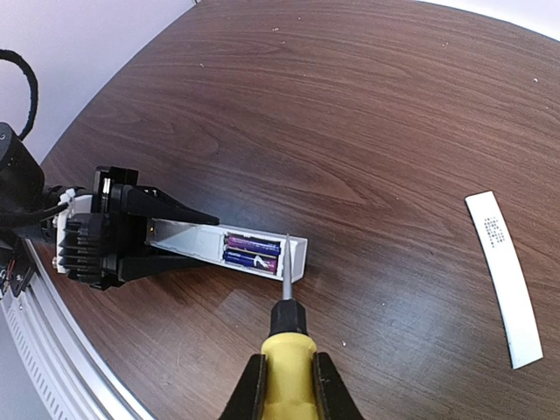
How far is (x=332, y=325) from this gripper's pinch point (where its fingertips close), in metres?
0.133

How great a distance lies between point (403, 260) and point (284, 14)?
48.7 centimetres

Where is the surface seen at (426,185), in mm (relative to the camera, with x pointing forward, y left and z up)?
(249, -130, 20)

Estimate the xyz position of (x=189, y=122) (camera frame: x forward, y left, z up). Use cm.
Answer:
(37.7, 12.8, 11.6)

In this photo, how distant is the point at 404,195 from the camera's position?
25.1 centimetres

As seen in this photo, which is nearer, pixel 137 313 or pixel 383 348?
pixel 383 348

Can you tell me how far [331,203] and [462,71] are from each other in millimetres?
256

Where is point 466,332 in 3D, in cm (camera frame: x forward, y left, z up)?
(18.4, -13.9, -9.4)

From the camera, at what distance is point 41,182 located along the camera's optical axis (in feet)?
0.606

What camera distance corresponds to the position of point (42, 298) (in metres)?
0.308

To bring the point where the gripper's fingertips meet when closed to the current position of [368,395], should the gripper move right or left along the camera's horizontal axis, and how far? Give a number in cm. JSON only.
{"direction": "right", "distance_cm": 6.1}

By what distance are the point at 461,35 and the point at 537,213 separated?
303 millimetres

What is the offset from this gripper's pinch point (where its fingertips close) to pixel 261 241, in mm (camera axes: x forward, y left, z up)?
(119, 18, 31)

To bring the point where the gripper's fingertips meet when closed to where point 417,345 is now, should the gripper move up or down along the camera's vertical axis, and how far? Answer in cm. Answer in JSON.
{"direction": "down", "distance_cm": 4.8}

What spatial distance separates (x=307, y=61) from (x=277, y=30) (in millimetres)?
131

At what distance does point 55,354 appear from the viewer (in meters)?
0.260

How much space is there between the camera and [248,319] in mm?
234

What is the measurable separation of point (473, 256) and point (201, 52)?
52.2 cm

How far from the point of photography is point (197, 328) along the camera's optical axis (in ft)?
0.790

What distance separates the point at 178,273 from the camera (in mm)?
272

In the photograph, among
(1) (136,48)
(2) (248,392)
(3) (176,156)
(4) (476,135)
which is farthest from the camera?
(1) (136,48)

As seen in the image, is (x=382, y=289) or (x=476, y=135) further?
(x=476, y=135)

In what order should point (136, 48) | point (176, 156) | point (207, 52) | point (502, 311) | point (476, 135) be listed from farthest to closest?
point (136, 48) → point (207, 52) → point (176, 156) → point (476, 135) → point (502, 311)

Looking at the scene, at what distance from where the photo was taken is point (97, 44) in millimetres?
520

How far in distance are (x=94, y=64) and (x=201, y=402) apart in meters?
0.692

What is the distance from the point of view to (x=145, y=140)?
387mm
